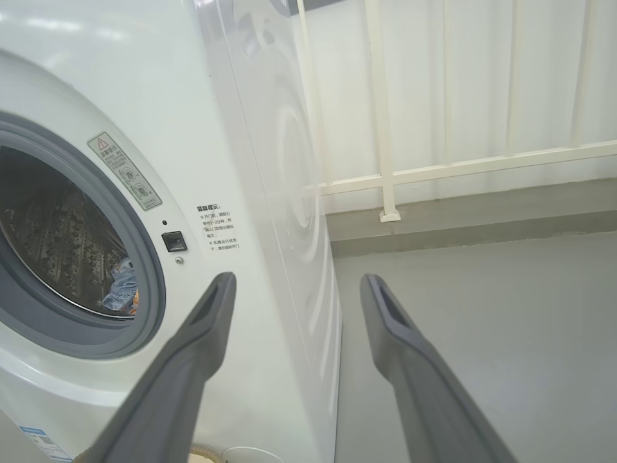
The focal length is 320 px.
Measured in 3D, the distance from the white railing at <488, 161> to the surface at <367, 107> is 45.4 centimetres.
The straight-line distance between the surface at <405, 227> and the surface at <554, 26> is 73.5 centimetres.
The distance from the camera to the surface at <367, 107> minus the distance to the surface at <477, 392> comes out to 56.0 centimetres.
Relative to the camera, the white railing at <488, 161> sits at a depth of 113.6 centimetres.
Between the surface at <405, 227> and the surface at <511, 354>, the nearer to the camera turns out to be the surface at <511, 354>.
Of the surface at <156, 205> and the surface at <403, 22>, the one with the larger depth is the surface at <403, 22>.
